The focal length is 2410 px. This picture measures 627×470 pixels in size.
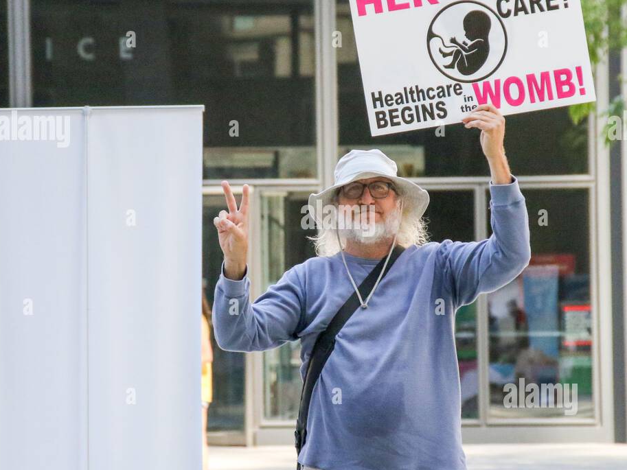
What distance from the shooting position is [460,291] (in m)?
7.58

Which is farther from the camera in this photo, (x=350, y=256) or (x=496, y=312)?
(x=496, y=312)

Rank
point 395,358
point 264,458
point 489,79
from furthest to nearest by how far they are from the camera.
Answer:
point 264,458, point 489,79, point 395,358

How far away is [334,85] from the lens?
2513cm

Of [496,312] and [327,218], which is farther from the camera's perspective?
[496,312]

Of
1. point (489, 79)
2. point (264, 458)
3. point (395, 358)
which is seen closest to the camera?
point (395, 358)

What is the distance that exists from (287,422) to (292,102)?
10.9 feet

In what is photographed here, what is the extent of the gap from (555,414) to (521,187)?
2.49m

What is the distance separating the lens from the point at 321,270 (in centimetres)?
775

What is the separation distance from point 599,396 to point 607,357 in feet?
1.38

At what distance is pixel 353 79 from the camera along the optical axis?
25149mm

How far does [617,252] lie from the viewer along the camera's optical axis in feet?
81.3

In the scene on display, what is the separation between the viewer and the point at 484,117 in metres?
7.61

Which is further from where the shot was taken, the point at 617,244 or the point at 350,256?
the point at 617,244

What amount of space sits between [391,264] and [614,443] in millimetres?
17574

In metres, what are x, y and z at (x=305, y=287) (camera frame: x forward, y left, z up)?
(7.73, 0.03, -0.17)

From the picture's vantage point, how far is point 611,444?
975 inches

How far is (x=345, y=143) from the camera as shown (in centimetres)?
2516

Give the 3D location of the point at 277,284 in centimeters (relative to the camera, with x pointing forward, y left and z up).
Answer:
(786, 12, -16)

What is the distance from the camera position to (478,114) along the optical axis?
7.65 meters

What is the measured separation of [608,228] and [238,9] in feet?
14.7

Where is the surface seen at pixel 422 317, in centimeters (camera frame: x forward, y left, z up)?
(735, -33, -25)

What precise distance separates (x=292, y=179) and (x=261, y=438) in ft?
8.88
